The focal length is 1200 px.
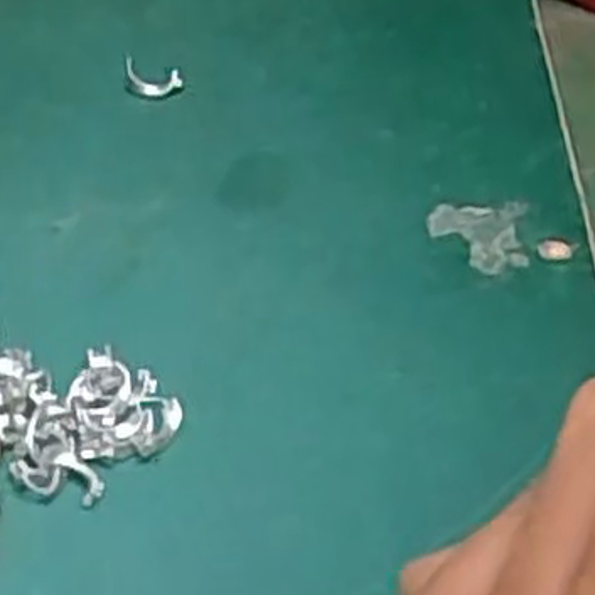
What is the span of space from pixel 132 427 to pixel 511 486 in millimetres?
103

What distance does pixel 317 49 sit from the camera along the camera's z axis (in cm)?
44.9

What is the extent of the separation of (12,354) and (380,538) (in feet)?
0.367

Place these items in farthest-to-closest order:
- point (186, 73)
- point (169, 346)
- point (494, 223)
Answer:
point (186, 73)
point (494, 223)
point (169, 346)

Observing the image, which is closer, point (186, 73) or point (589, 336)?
point (589, 336)

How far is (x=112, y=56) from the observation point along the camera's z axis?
1.416 ft

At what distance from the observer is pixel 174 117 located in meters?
0.414

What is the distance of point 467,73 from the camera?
440mm

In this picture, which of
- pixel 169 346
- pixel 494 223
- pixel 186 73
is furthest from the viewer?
pixel 186 73

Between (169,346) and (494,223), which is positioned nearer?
(169,346)

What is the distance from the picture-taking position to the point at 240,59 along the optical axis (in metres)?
0.442

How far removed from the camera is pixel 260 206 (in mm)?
389

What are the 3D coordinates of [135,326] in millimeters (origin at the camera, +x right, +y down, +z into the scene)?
(-47, 8, 350)

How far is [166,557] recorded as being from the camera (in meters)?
0.305

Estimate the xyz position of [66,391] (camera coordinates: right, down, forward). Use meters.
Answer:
(-0.063, 0.025, 0.329)

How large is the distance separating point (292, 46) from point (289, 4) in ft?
0.087

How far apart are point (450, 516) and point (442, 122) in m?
0.156

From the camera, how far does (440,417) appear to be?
34.3cm

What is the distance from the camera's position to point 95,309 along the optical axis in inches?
13.99

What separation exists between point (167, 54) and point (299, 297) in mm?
121

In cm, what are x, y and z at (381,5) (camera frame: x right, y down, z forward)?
(3.4, -11.6, 47.0)

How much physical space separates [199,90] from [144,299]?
0.101 metres
